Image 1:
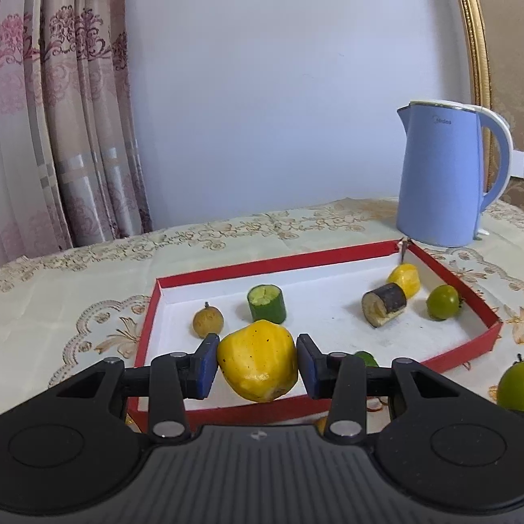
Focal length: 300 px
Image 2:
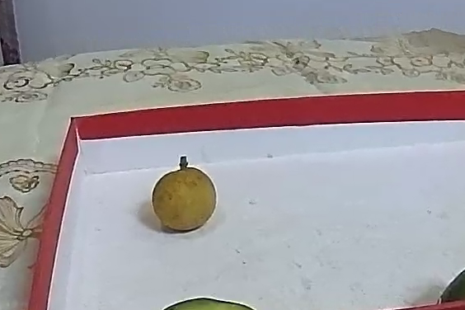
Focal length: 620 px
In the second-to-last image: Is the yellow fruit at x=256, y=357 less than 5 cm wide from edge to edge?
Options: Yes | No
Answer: Yes
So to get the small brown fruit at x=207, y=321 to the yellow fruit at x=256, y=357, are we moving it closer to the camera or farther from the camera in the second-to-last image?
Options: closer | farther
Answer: closer
